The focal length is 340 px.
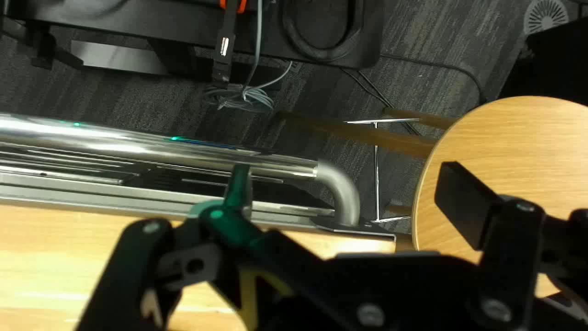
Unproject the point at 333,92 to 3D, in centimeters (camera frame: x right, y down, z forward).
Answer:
(14.6, -27.6, 125.2)

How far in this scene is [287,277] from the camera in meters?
0.078

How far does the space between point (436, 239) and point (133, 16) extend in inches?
20.12

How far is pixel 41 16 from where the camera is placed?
0.413m

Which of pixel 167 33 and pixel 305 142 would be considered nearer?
pixel 167 33

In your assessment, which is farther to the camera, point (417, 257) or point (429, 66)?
point (429, 66)

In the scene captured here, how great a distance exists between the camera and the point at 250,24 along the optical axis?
1.474 feet

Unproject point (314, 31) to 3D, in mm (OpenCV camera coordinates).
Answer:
(28, -189, 472)

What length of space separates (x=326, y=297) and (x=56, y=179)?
32.2 cm

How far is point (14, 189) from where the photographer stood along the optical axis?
0.271 meters

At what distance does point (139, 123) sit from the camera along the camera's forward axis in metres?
1.105

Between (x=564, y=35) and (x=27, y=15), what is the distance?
1.545 meters

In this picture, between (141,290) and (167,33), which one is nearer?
(141,290)

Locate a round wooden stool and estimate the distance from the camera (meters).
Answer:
[515,151], 0.542 meters

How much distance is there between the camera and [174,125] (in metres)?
1.126

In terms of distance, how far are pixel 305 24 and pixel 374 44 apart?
0.107m

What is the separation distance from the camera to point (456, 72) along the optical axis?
4.437ft

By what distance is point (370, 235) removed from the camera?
32.9 cm
